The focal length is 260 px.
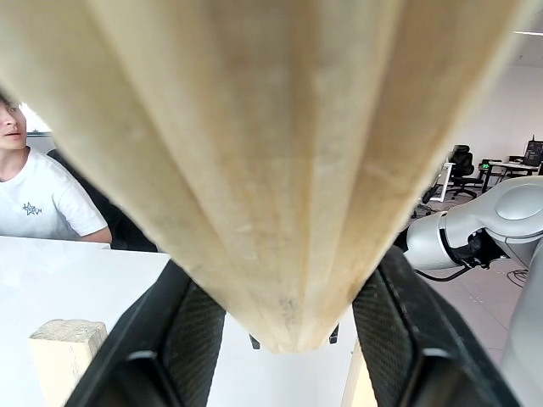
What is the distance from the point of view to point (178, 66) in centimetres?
3.4

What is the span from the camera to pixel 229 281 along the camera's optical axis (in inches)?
2.51

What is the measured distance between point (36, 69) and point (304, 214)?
45 mm

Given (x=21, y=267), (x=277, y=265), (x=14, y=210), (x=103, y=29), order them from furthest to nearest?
(x=14, y=210) → (x=21, y=267) → (x=277, y=265) → (x=103, y=29)

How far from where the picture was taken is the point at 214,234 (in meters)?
0.053

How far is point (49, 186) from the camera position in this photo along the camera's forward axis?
884 mm

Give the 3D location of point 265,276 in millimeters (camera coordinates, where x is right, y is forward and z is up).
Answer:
(-4, 61, -14)

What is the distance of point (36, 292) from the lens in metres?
0.562

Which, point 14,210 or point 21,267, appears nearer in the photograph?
point 21,267

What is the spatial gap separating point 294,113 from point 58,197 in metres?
1.159

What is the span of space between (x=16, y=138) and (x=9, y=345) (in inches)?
28.10

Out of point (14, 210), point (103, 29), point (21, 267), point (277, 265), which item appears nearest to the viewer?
point (103, 29)

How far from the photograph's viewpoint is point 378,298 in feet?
0.211

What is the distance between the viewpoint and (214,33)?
0.032 meters

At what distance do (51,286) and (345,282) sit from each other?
75.9 centimetres

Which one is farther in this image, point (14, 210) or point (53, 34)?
point (14, 210)

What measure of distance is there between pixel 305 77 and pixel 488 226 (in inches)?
11.45

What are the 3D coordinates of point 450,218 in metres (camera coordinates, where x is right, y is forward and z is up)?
(0.186, 0.282, 0.002)

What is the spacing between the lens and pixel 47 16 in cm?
3.2

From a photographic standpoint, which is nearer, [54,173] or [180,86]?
[180,86]

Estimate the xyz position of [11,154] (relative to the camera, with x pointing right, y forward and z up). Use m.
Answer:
(-0.863, 0.815, 0.209)

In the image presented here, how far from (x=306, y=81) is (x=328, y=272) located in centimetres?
4.2

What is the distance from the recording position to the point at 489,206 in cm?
25.3
